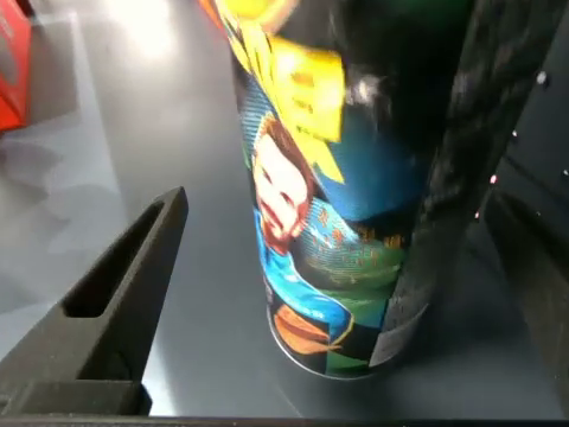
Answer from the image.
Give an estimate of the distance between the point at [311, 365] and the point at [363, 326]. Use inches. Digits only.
1.9
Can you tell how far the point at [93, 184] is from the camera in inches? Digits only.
10.1
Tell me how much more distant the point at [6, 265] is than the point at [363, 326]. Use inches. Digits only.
4.2
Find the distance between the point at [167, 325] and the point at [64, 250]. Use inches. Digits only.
3.2
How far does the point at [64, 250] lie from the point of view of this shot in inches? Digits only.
8.9
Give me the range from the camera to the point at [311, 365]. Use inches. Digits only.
6.0
